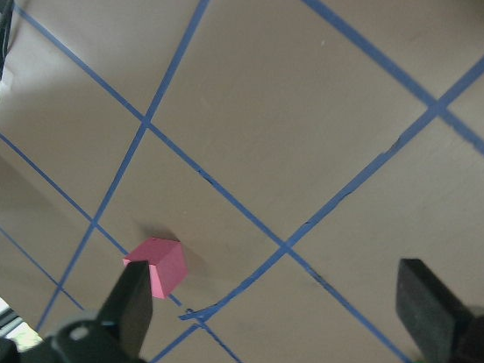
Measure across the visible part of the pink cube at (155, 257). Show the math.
Actual size ≈ 7.5 cm
Edge pixels: (142, 243), (178, 282)
Size in pixels = √((178 - 142)² + (282 - 243)²) = 53 px
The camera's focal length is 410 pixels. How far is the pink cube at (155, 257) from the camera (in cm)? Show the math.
Depth = focal length × actual size / size in pixels = 410 × 7.5 / 53 = 58.0 cm
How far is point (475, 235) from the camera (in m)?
0.392
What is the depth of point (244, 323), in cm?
58.9
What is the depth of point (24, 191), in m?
0.693
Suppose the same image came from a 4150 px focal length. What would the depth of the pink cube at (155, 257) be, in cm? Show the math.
Depth = focal length × actual size / size in pixels = 4150 × 7.5 / 53 = 587.3 cm
